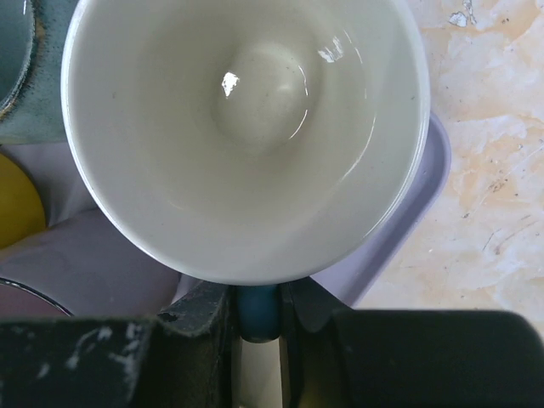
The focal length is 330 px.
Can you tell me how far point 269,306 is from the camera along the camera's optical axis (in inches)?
3.98

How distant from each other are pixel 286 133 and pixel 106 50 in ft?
0.275

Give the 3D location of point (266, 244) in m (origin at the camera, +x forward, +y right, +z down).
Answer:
(0.093, -0.002, 0.010)

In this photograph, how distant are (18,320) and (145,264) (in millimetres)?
146

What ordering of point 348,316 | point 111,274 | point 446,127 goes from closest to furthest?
point 348,316 < point 111,274 < point 446,127

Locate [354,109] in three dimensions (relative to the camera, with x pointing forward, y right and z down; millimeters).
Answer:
(103, 25, -30)

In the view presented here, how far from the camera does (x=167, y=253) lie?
0.280ft

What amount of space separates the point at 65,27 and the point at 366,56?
0.278ft

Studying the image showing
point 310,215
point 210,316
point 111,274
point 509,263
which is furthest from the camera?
point 509,263

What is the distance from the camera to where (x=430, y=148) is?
0.169 metres

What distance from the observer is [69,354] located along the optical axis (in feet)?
0.102

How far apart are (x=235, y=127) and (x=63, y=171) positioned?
0.119 m

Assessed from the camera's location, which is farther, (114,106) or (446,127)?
(446,127)

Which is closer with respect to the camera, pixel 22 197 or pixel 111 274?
pixel 111 274

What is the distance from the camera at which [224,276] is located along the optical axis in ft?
0.286

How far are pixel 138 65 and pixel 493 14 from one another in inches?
6.35

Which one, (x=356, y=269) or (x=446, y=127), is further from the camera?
(x=356, y=269)

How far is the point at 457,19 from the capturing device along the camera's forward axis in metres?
0.155

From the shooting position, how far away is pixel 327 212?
0.311ft

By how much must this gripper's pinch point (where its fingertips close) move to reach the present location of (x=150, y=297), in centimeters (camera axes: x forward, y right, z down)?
(1.6, -5.7, 2.5)

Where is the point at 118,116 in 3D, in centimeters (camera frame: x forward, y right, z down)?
(8.7, -4.0, -2.4)

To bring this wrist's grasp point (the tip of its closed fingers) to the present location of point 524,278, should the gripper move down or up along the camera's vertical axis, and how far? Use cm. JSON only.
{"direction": "down", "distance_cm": 2.2}

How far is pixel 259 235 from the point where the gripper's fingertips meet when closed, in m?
0.055

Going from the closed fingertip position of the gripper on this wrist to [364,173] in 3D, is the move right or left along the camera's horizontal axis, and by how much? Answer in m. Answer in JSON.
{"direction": "right", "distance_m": 0.030}

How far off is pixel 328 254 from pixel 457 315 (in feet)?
0.176

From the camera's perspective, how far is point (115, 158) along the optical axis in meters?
0.086

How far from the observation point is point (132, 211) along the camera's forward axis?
8.5cm
